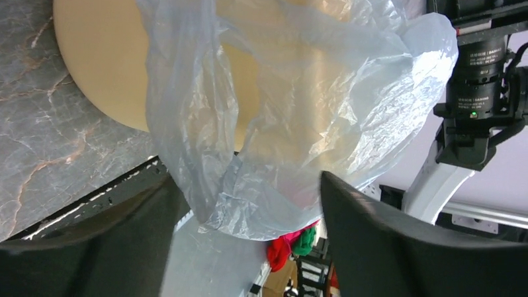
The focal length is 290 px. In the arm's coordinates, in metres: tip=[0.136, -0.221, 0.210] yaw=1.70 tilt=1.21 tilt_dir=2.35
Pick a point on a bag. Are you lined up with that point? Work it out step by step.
Bag: pixel (299, 75)
Where the gripper would land if lowered straight down: (22, 134)
Gap right in the picture ≈ -0.002 m
Gap up in the picture ≈ 0.051 m
Picture right, in the arm's axes = (cos(yaw), sin(yaw)) = (cos(1.70), sin(1.70)) = (-0.129, 0.992)
Picture up, in the arm's axes = (-sin(yaw), cos(yaw)) = (-0.992, -0.129)
Move = gap right * picture right + gap up * picture up = -0.002 * (-0.129, 0.992) + 0.051 * (-0.992, -0.129) = (-0.050, -0.009) m
Target = tip + move = (0.136, -0.221) + (-0.050, -0.009) = (0.086, -0.230) m
Length of the move = sqrt((-0.050)^2 + (-0.009)^2) = 0.051 m
Lined up (within 0.02 m)? 0.051 >= 0.02, so no
